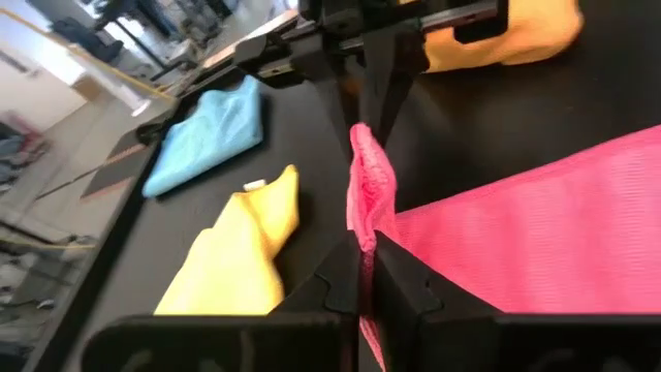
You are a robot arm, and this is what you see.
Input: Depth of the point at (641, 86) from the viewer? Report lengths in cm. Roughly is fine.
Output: 21 cm.
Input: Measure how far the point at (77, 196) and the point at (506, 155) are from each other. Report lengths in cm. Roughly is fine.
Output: 452 cm.
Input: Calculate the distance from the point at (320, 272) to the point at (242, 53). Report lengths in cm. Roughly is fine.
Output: 21 cm.
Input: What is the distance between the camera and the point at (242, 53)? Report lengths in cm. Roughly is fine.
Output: 24 cm.
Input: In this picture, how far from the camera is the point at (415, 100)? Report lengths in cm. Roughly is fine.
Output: 32 cm.
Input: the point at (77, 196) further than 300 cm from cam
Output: Yes.
